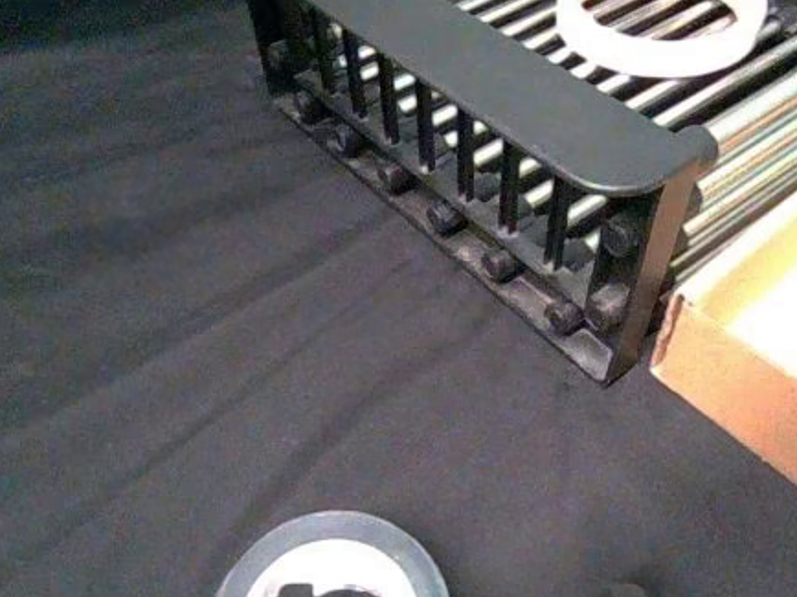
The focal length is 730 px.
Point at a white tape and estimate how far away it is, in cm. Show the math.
Position in the image: (649, 57)
Edge pixels: (557, 13), (764, 13)
Apparent size = 764 - 557 = 207 px
Actual size ~ 9.1 cm
Depth = focal length * actual size / apparent size = 730 * 9.1 / 207 = 32.1 cm
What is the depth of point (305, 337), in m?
0.258
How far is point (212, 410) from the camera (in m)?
0.242
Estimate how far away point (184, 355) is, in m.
0.256
